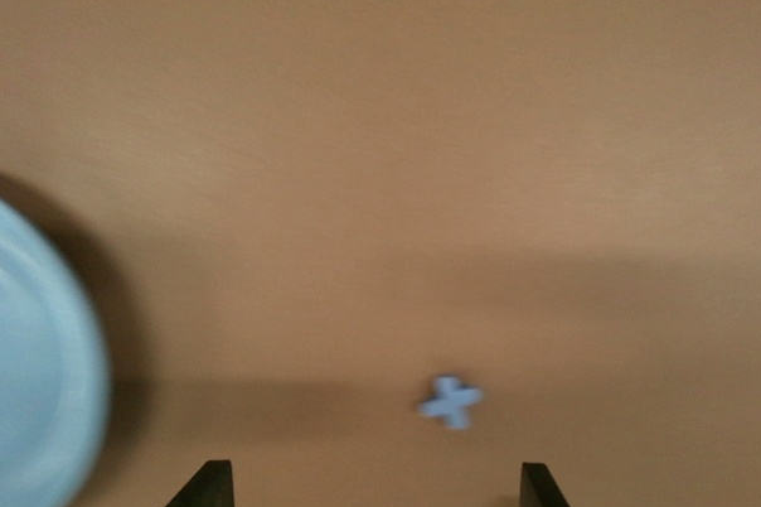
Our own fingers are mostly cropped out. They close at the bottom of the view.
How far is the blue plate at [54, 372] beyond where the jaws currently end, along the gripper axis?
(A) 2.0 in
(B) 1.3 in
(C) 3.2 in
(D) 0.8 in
C
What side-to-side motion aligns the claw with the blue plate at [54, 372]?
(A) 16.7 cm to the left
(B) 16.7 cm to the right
A
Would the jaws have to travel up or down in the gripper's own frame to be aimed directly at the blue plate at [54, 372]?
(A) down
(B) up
B
